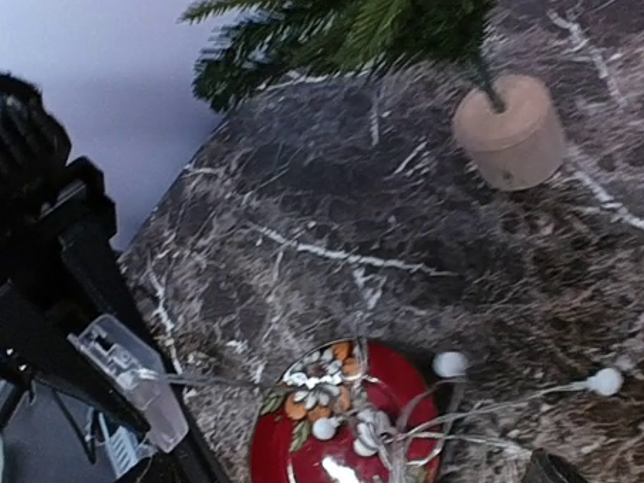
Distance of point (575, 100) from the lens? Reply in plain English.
Somewhere near 14 inches.
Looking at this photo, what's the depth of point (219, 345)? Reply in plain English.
18 inches, roughly.
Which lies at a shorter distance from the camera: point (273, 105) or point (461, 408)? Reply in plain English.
point (461, 408)
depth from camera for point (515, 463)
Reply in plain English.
10 inches from the camera.
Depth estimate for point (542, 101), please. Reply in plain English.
Close to 12 inches.
